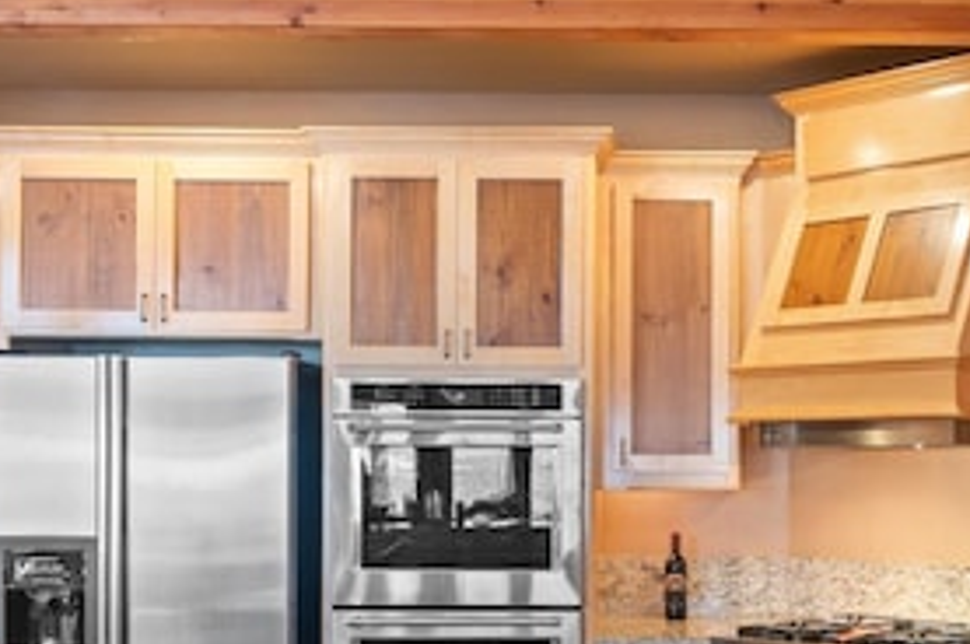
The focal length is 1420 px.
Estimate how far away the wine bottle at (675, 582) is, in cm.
472.7
